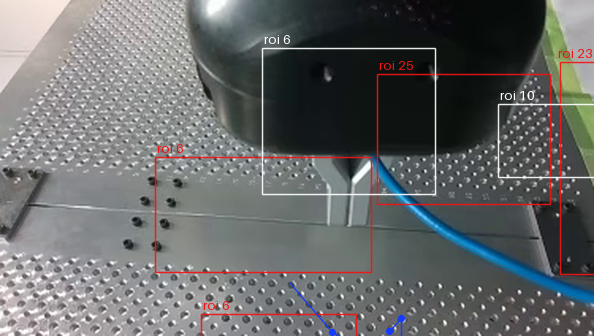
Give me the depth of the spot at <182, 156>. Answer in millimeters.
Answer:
611 mm
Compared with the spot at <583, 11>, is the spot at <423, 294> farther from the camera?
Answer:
no
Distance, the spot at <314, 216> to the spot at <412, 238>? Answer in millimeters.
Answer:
112 mm
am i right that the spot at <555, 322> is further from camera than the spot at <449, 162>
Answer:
no
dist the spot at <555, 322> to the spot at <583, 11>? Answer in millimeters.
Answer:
644 mm
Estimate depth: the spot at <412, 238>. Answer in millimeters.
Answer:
524 mm
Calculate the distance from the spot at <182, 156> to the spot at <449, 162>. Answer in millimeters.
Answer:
335 mm
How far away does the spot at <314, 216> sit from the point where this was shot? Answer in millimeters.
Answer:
546 mm
